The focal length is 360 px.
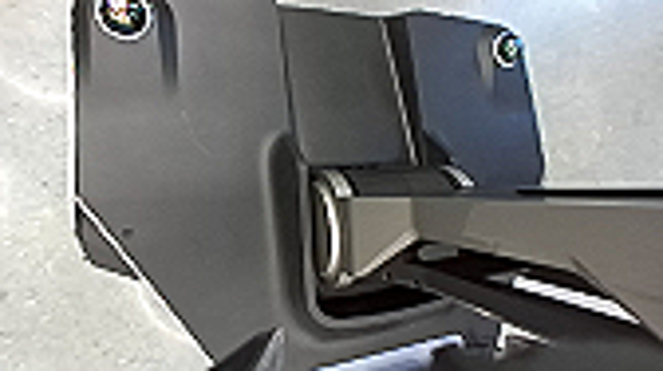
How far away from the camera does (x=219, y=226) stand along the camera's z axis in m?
0.38

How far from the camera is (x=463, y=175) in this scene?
416 millimetres

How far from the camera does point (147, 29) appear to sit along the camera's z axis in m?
0.38

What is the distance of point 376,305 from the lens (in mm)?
428

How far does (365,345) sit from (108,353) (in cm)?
49.2

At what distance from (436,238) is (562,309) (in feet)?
0.28

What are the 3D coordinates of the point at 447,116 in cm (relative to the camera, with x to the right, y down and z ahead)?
(17.0, -10.2, 52.4)

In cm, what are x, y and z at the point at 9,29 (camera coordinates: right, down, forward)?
(-52.9, -25.7, 58.7)

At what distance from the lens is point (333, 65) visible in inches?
20.09

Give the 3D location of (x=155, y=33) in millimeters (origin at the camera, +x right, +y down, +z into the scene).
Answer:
(-191, -166, 389)

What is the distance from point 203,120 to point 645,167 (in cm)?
143.0

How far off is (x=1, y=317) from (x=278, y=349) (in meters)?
0.71

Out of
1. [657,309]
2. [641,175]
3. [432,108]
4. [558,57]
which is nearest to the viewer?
[657,309]

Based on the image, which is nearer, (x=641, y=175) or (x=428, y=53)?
(x=428, y=53)

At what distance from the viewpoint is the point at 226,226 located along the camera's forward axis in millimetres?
386

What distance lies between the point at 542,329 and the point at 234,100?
0.36 meters

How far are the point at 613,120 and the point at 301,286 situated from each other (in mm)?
1223

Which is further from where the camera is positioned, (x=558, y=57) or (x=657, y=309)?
(x=558, y=57)

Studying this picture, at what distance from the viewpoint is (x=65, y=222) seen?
0.61m

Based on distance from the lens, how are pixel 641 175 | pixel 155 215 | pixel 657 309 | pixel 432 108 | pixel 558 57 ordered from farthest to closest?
pixel 641 175
pixel 558 57
pixel 432 108
pixel 155 215
pixel 657 309

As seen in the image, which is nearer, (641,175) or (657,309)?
(657,309)

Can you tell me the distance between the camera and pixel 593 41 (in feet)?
3.58

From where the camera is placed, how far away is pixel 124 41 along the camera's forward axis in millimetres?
377
